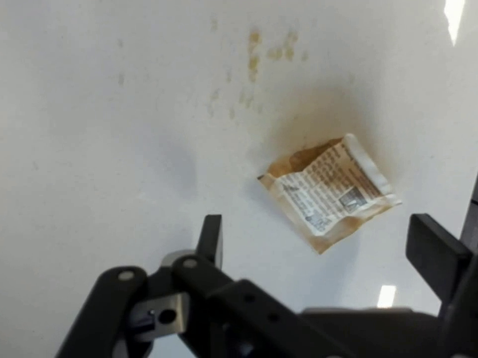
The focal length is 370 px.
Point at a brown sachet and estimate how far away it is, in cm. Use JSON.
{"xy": [328, 193], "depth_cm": 16.8}
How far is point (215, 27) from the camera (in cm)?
15.8
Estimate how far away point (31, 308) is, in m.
0.192
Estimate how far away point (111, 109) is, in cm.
16.5
